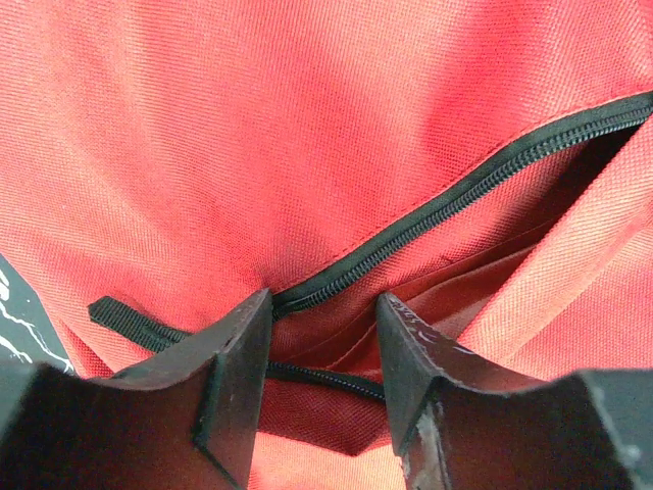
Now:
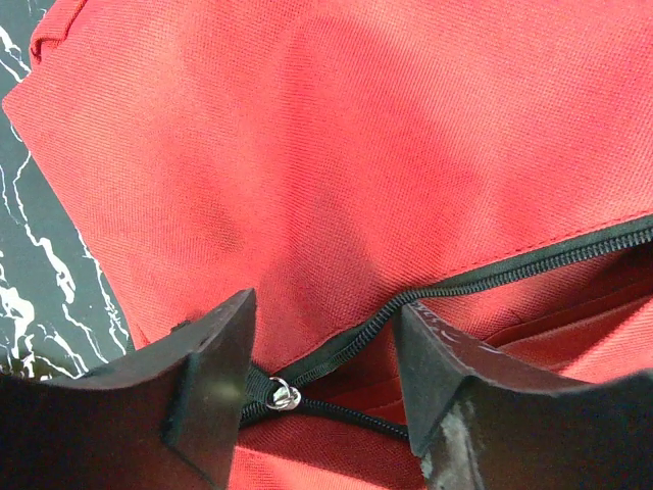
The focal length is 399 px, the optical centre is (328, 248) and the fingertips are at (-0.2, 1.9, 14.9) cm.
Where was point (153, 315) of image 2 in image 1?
[66, 297]
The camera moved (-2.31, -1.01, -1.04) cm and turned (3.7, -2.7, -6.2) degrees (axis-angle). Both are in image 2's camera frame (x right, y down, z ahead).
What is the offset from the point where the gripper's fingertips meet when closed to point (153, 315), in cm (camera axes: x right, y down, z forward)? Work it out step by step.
In image 1: (66, 297)
Lens distortion: small
Corrected for the turn = (66, 297) rotated by (-3.7, 2.7, 6.2) degrees = (85, 294)
Shift in x = 85 − 153 = -68 px
Pixels from centre = 85 − 328 = -243 px
Depth = (focal length × move right − pixels from centre × move ahead) ÷ shift = (399 × (-2.31) − (-243) × (-1.04)) ÷ (-68) = (-921.69 − 252.72) ÷ (-68) = -1174.41 ÷ (-68) = 17.3 cm
Right of the camera = (x − centre x) × depth ÷ focal length = (153 − 328) × 17.3 ÷ 399 = -7.6 cm
Down from the camera = (y − centre y) × depth ÷ focal length = (315 − 248) × 17.3 ÷ 399 = 2.9 cm
From the fingertips = (right, down, depth) − fingertips = (-7.6, 2.9, 17.3) − (-0.2, 1.9, 14.9) = (-7.4, 1.0, 2.4) cm
Between the fingers? no
